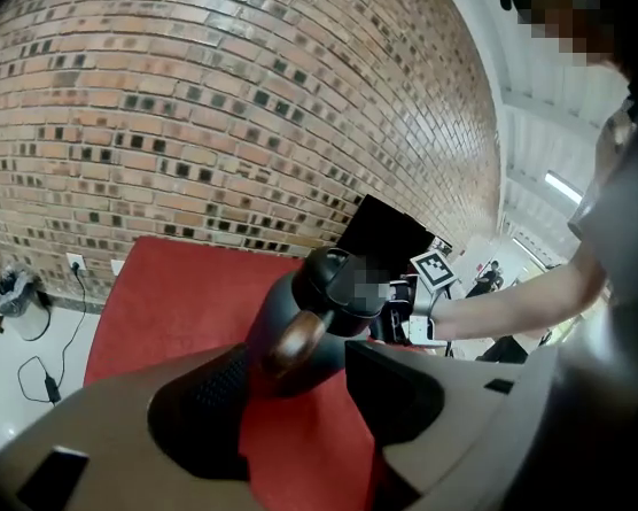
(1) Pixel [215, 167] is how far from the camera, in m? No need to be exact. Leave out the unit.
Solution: 0.48
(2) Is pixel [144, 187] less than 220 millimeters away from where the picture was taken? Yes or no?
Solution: No
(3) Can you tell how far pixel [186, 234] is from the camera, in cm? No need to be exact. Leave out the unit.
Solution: 56
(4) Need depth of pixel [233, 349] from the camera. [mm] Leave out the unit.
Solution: 75
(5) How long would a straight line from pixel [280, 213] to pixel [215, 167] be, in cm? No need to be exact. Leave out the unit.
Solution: 32
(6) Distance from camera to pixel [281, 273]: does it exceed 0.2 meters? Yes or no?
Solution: Yes
